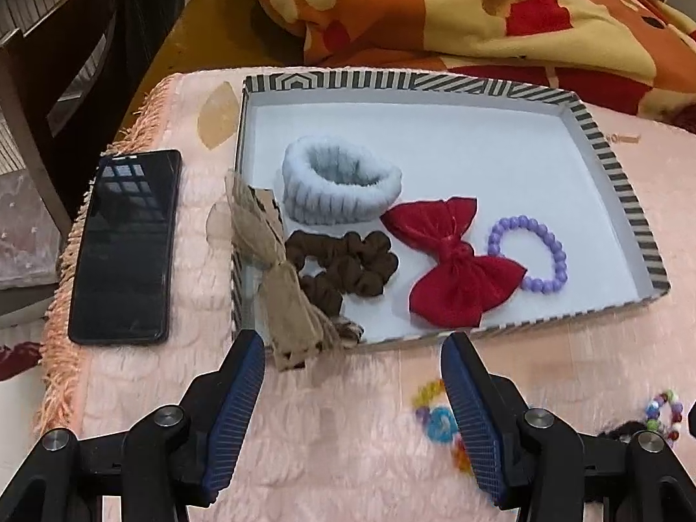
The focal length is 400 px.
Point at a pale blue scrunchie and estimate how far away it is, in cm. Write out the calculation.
Location: (339, 185)
Endpoints: (334, 136), (341, 224)
Span in pixels = sqrt((341 - 334)^2 + (224 - 136)^2) = 88 px
Actual span: about 5.9 cm
Distance = focal length * actual span / span in pixels = 400 * 5.9 / 88 = 26.8 cm
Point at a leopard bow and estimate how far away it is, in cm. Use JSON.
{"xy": [278, 289], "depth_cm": 20.7}
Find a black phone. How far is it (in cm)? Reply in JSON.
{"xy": [126, 243], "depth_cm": 25.3}
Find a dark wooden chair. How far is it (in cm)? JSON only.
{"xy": [50, 81], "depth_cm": 27.9}
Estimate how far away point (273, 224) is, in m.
0.24
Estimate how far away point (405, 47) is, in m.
0.35
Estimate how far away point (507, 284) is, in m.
0.25
